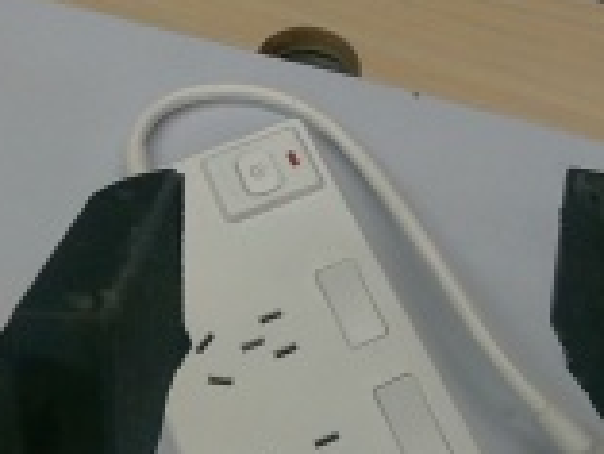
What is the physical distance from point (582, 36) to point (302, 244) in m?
0.194

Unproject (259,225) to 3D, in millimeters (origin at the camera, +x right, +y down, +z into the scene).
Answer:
(-15, -1, 293)

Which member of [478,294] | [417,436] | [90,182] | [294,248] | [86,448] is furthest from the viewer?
[90,182]

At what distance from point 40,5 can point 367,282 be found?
20.3 centimetres

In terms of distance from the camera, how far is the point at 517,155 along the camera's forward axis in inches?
13.21

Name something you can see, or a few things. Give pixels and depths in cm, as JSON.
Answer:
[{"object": "power strip", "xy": [355, 440], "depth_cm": 26.1}]

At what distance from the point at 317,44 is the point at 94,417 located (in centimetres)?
33.6

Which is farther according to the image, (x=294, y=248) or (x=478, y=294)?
(x=478, y=294)

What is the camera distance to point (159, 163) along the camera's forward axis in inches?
13.07

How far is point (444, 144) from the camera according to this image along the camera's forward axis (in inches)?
13.30

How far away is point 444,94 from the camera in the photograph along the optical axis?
377mm

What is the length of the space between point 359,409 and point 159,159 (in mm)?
132

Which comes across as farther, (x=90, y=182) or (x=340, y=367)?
(x=90, y=182)

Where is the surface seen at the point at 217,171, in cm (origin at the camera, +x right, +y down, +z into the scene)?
(-3.1, -2.0, 30.2)

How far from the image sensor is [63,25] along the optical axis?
0.366m

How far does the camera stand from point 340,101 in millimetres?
346

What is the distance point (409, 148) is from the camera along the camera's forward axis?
0.336m

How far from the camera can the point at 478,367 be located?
0.972 ft
